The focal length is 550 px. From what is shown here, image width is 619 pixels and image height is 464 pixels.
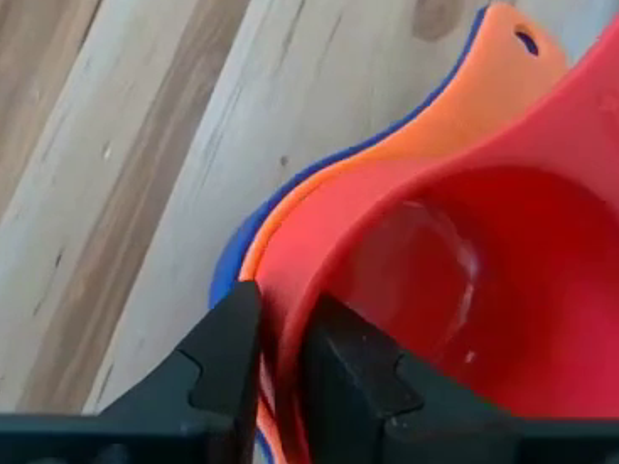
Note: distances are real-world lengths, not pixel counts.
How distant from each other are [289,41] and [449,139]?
80 millimetres

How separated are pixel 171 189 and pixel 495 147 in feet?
0.340

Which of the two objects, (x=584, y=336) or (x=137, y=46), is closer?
(x=584, y=336)

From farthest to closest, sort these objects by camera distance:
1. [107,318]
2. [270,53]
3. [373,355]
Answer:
[270,53], [107,318], [373,355]

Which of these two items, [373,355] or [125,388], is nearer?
[373,355]

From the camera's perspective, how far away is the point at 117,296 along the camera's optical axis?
0.163 m

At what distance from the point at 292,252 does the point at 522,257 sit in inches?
2.39

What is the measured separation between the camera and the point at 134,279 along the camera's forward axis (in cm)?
16.5

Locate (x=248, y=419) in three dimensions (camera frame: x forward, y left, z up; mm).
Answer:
(69, 8, -23)

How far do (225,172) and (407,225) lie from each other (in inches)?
2.64

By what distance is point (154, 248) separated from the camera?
16.8 centimetres

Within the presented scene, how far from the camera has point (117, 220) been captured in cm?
16.4

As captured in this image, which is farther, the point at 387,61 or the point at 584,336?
the point at 387,61

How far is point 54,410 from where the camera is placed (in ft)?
0.507

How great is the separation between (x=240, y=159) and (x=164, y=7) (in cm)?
5.7

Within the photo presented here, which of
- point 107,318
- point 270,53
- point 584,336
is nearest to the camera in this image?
point 584,336

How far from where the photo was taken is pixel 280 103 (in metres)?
0.186

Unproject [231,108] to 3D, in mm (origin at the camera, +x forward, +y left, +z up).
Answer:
(180, 26, 41)

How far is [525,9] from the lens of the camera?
223 millimetres

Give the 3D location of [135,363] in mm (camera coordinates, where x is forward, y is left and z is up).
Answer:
(163, 53, -40)

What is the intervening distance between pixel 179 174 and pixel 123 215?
22 mm

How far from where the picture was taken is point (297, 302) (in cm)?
9.0

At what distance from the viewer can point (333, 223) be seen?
0.099 m
